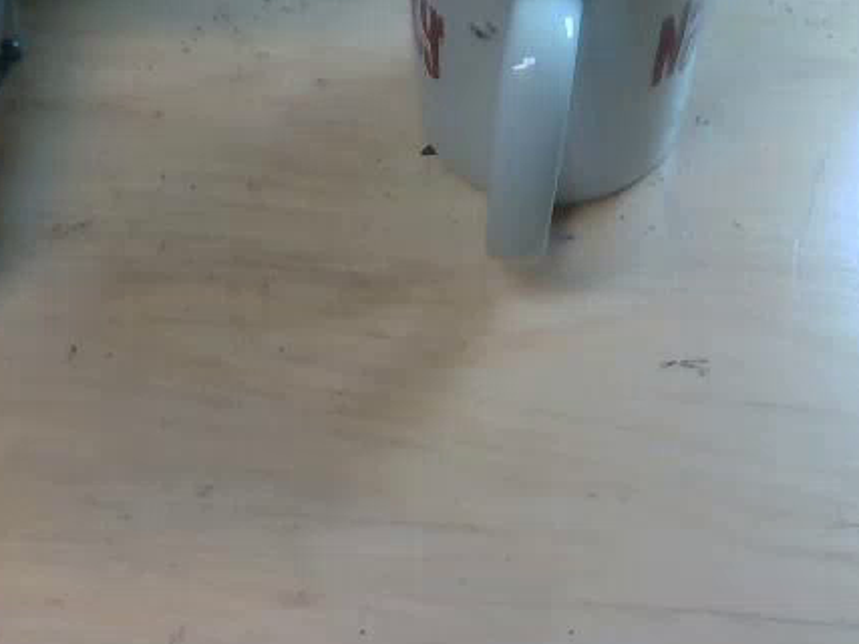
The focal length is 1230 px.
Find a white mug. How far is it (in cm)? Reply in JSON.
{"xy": [554, 49], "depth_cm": 27.8}
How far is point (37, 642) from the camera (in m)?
0.293
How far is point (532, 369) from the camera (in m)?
0.331
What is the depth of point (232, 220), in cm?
36.0
